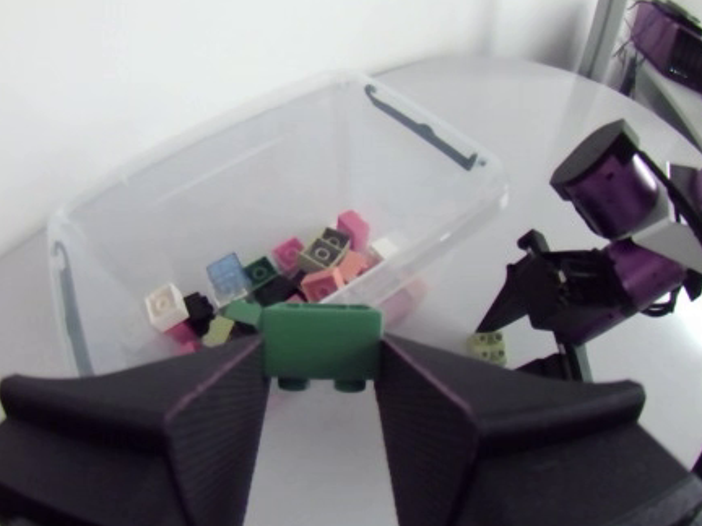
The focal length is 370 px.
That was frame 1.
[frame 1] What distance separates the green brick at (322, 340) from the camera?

9.3 centimetres

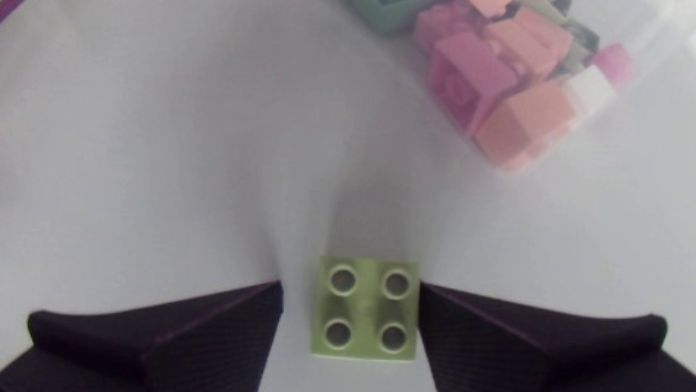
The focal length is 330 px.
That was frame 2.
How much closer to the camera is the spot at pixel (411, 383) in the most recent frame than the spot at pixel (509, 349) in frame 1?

22.8 centimetres

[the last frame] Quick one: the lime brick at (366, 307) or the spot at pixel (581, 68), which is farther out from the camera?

The spot at pixel (581, 68)

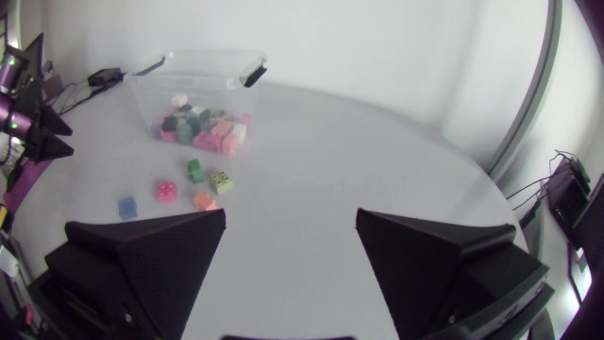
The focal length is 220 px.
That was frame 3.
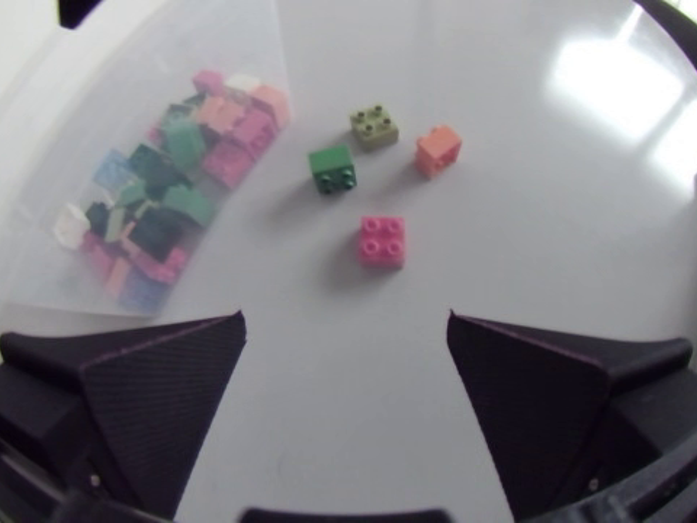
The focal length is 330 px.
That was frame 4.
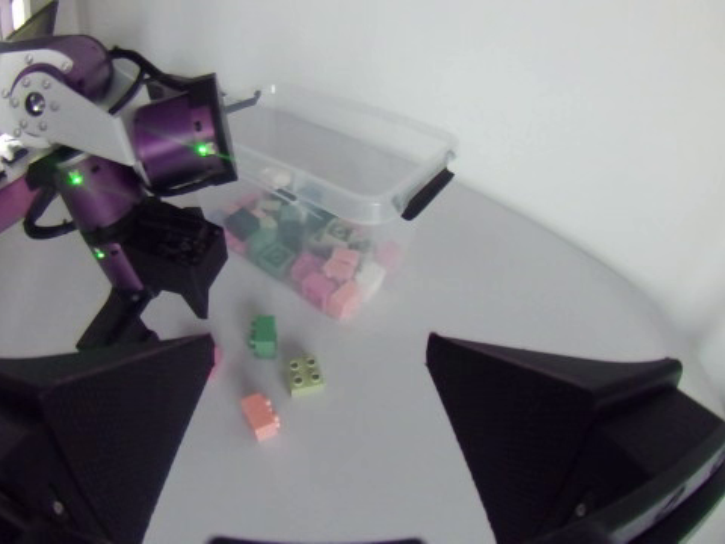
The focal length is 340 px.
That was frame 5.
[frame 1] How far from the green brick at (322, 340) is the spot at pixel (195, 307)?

27.0 centimetres

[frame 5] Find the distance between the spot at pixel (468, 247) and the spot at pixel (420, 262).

9.2 centimetres

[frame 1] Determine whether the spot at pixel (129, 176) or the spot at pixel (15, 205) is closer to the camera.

The spot at pixel (129, 176)

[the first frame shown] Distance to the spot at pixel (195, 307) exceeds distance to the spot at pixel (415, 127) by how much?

5.6 centimetres

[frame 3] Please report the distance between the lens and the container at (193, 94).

32.8 centimetres

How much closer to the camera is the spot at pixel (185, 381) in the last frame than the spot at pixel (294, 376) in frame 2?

2.6 centimetres

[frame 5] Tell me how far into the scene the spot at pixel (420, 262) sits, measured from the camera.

45.7 centimetres

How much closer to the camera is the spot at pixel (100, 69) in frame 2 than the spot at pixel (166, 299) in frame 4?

8.3 centimetres

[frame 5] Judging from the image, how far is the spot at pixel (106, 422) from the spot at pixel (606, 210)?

65.9 centimetres

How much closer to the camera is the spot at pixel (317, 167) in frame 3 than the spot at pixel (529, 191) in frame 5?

12.8 centimetres

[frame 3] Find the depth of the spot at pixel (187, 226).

6.8 centimetres

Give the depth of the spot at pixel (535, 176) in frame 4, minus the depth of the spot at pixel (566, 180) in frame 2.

11.3 centimetres

